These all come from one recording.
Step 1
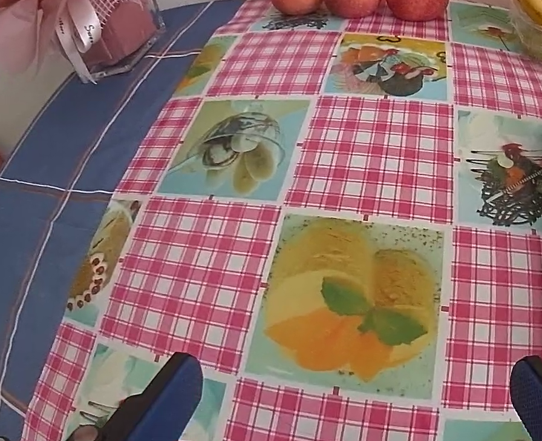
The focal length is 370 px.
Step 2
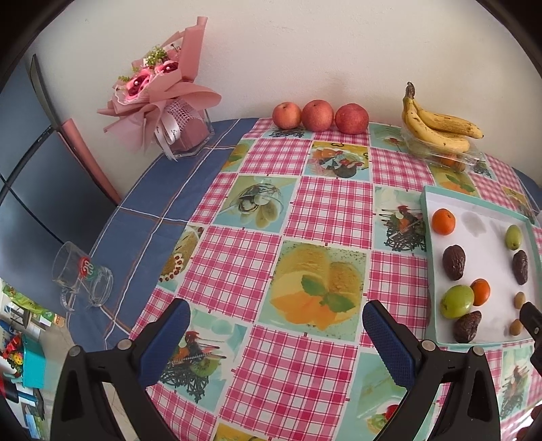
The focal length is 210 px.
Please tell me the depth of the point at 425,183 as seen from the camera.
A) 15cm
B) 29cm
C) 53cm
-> B)
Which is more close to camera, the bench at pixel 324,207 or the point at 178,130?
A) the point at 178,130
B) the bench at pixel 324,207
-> B)
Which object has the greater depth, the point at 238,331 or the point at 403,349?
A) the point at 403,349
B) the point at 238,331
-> B)
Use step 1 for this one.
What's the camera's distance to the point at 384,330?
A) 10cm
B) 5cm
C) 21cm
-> C)
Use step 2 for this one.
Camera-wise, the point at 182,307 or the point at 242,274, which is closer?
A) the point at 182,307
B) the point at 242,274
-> A)
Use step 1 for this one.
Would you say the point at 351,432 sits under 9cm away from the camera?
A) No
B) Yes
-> A)
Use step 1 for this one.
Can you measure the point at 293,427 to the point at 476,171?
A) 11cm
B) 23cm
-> B)
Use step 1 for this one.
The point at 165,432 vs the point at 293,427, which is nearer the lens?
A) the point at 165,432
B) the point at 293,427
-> A)
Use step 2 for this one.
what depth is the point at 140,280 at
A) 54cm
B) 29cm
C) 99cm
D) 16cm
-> B)
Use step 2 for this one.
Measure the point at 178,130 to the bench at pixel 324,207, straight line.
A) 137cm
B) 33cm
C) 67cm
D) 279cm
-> B)
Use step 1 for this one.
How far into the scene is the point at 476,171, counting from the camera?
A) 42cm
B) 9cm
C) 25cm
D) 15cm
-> C)
